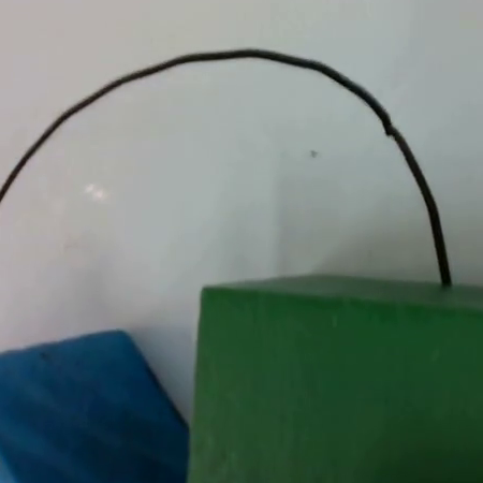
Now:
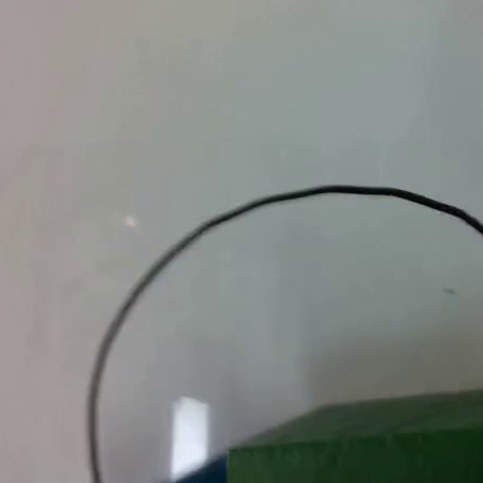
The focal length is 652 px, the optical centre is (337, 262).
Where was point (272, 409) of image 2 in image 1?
[156, 308]
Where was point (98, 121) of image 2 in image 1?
out of view
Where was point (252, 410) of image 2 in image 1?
[137, 312]
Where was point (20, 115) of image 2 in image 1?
out of view
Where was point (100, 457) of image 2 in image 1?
out of view
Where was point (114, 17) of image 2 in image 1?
out of view
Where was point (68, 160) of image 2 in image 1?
out of view
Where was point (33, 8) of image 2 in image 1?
out of view
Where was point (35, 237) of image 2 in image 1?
out of view
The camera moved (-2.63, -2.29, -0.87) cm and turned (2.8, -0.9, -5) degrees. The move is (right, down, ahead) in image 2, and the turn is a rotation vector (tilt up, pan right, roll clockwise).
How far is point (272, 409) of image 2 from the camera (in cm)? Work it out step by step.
Same point in image 1: (156, 308)
Lens distortion: small
Without the rotation = (156, 308) rotated by (-2.8, 0.9, 5) degrees = (162, 324)
Disparity in x = 162 - 272 = -110 px
Pixels from centre = 162 - 337 = -175 px
Depth = (focal length × move right - pixels from centre × move ahead) / disparity = (652 × (-2.63) - (-175) × (-0.87)) / (-110) = (-1714.76 - 152.25) / (-110) = -1867.01 / (-110) = 17.0 cm
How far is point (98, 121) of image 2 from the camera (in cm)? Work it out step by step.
Same point in image 1: out of view, so can't triangulate
Depth by eye ≈ 19.4 cm
